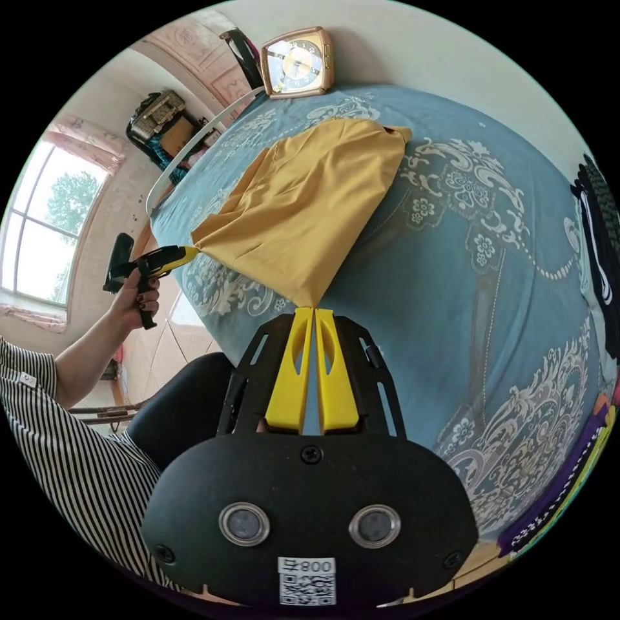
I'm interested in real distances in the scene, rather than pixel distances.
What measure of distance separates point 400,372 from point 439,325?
0.09 m

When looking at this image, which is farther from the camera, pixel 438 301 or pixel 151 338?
pixel 151 338

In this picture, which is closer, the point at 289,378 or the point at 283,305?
the point at 289,378

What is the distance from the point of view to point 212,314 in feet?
1.19

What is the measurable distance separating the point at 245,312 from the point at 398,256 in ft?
0.93

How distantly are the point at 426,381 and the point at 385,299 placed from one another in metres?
0.13

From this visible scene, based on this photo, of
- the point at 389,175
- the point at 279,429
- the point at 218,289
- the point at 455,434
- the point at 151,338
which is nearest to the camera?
the point at 279,429

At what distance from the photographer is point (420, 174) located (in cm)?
23.9

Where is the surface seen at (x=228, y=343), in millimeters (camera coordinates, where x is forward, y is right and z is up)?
(337, -168, -55)

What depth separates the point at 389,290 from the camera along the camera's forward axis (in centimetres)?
24.7

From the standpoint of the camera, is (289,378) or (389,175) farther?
(389,175)

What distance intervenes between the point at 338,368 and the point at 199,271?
46.7 cm

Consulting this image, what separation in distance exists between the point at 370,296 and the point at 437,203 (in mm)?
208

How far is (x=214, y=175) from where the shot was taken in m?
0.50

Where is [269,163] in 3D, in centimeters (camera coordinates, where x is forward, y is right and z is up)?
(36.7, -11.4, 40.4)

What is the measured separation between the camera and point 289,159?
0.34 m

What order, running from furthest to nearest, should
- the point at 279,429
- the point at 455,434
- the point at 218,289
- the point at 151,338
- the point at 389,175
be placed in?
the point at 151,338
the point at 218,289
the point at 389,175
the point at 455,434
the point at 279,429

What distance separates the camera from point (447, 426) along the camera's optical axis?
0.623ft

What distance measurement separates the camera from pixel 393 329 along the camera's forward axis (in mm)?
239

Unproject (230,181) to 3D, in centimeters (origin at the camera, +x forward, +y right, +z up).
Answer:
(44.5, -26.0, 42.6)

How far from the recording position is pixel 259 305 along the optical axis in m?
0.32

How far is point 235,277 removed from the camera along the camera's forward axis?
35.2cm

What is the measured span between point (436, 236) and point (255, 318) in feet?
1.11
